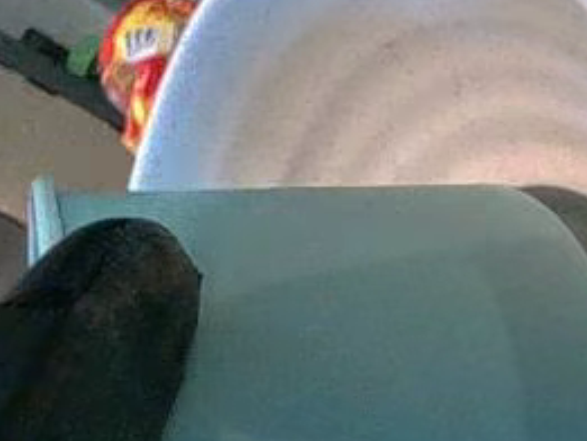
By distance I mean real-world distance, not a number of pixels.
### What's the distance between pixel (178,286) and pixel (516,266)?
4.8 cm

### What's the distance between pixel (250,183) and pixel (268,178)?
0.4 cm

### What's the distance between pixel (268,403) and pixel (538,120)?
7.6 cm

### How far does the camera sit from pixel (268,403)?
9.9 cm

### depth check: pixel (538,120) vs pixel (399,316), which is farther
pixel (538,120)

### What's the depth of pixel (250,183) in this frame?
19.3 cm

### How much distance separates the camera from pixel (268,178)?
19.3 cm

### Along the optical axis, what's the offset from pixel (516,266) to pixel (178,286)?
-2.4 cm

